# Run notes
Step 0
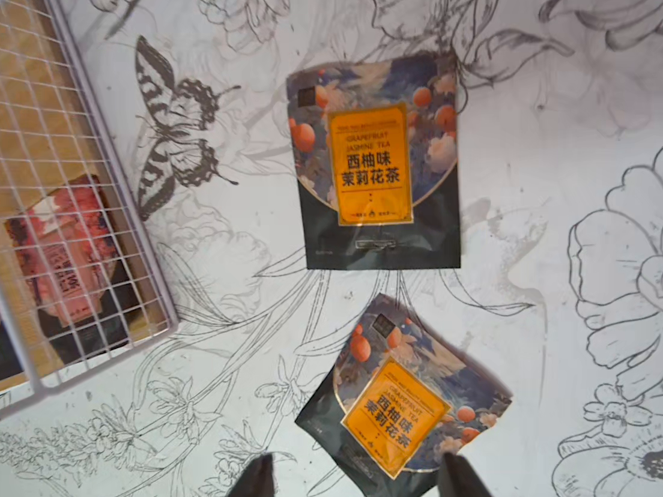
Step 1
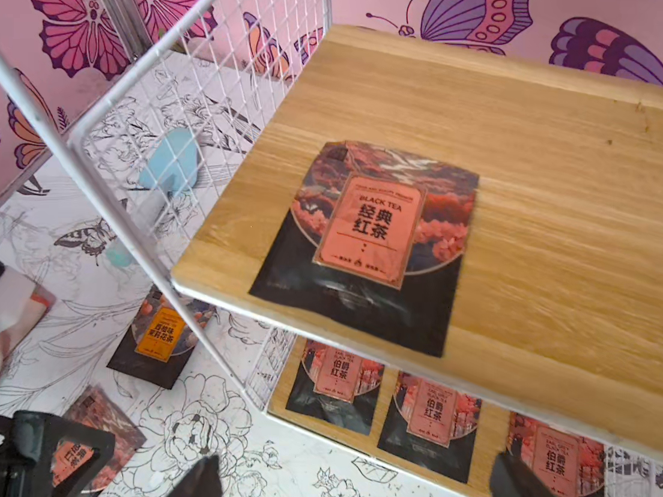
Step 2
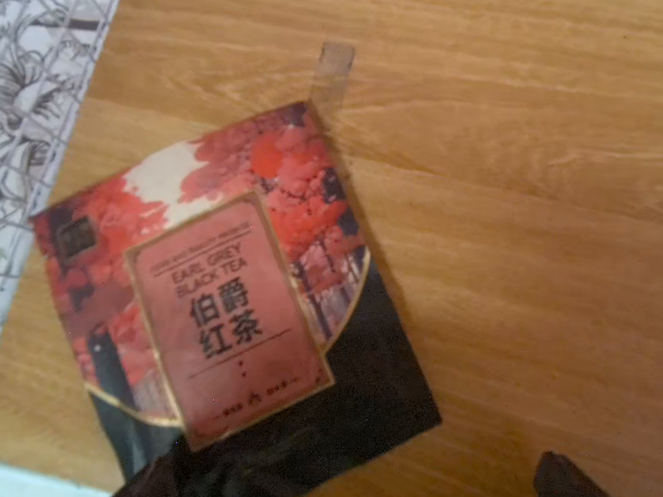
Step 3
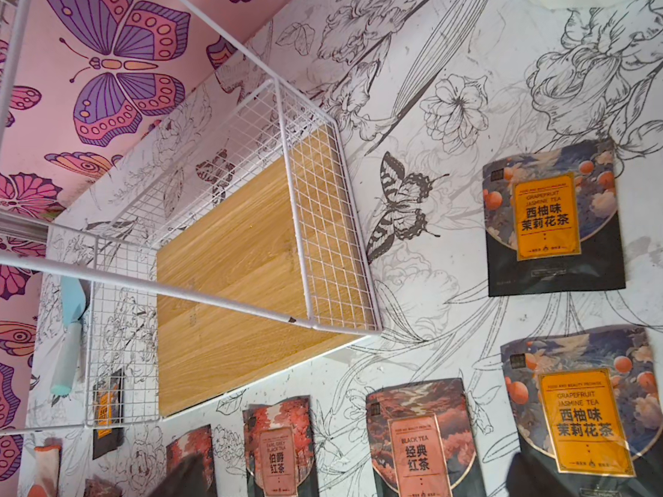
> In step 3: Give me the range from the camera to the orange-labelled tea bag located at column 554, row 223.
approximately 25.2 centimeters
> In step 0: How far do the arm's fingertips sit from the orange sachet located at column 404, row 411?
approximately 10.9 centimeters
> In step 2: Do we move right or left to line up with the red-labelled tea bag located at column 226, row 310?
left
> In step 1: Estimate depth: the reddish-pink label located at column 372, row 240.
approximately 17.4 centimeters
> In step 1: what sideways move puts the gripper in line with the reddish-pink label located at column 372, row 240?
right by 0.6 centimeters
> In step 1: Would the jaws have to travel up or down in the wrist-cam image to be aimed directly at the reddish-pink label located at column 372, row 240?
up
